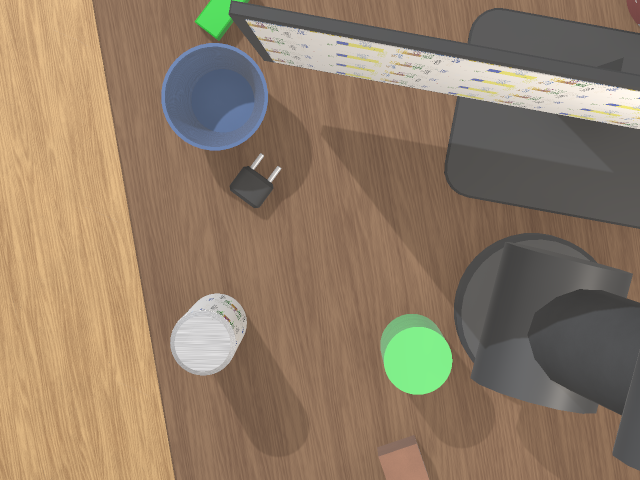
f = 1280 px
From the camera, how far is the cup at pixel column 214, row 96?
approximately 1.147 m

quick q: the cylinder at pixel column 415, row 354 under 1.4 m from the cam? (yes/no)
yes

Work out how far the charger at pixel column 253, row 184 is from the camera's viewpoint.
approximately 1.133 m

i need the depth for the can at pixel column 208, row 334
approximately 1.030 m

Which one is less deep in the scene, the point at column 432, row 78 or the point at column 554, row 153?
the point at column 432, row 78

